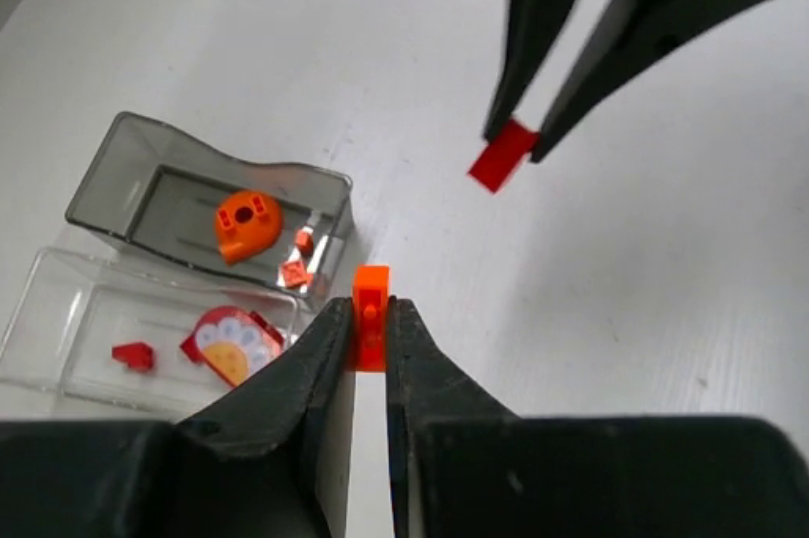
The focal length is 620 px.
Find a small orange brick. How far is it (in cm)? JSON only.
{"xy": [370, 307], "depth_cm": 13.8}
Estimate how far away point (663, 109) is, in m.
0.462
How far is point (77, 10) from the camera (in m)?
0.495
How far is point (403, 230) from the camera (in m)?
0.432
